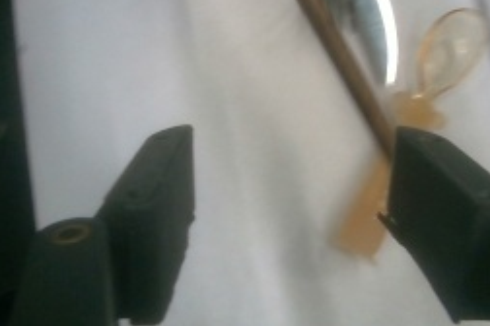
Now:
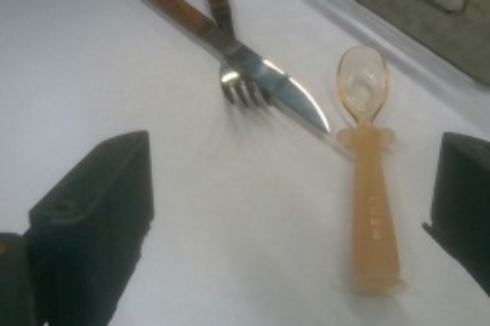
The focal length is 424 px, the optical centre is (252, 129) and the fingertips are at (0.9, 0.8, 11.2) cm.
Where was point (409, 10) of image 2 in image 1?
out of view
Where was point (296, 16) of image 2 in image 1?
out of view
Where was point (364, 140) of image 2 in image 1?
[414, 116]
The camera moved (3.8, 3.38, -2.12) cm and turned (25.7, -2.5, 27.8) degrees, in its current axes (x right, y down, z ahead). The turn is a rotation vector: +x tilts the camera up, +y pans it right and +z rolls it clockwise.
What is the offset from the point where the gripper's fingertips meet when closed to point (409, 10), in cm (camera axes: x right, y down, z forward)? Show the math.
In image 1: out of view, so can't triangulate
Depth by eye ≈ 24.2 cm
Right of the camera = (x − centre x) × depth ÷ focal length = (409 − 252) × 24.2 ÷ 424 = 9.0 cm
Down from the camera = (y − centre y) × depth ÷ focal length = (10 − 129) × 24.2 ÷ 424 = -6.8 cm
Offset = (right, down, depth) − fingertips = (9.0, -6.8, 24.2) − (0.9, 0.8, 11.2) = (8.1, -7.6, 13.0) cm
Is that point where the fingertips would close? no
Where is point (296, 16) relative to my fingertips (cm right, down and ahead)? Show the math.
In image 1: out of view, so can't triangulate
Depth by eye ≈ 27.8 cm
Right of the camera = (x − centre x) × depth ÷ focal length = (296 − 252) × 27.8 ÷ 424 = 2.9 cm
Down from the camera = (y − centre y) × depth ÷ focal length = (16 − 129) × 27.8 ÷ 424 = -7.4 cm
Offset = (right, down, depth) − fingertips = (2.9, -7.4, 27.8) − (0.9, 0.8, 11.2) = (2.0, -8.2, 16.6) cm
Is that point where the fingertips would close? no
